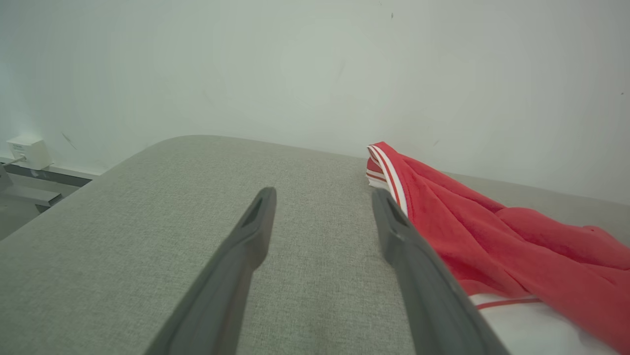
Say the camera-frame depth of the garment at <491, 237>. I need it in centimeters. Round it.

approx. 22cm

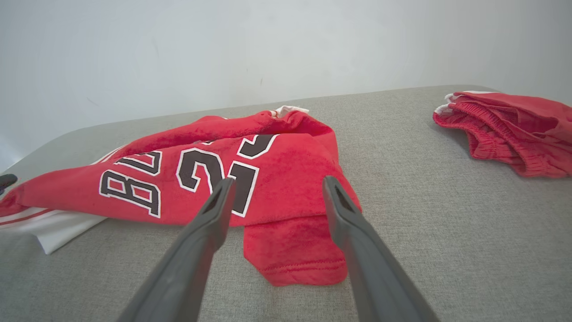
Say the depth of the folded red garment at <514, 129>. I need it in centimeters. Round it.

approx. 21cm

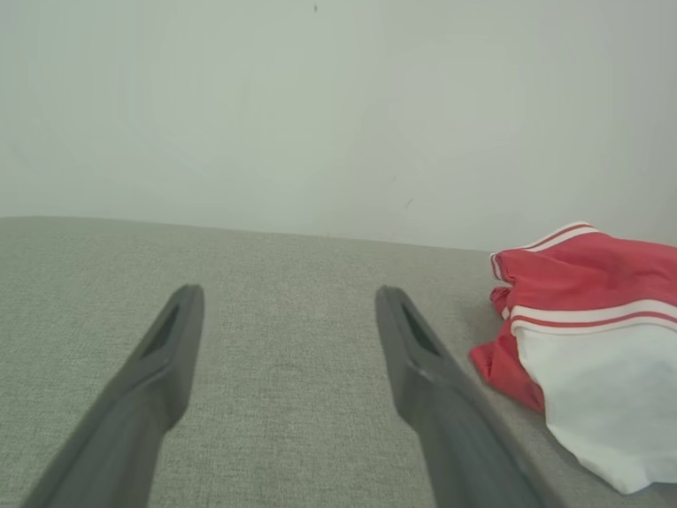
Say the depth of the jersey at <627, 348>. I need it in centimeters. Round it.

approx. 27cm

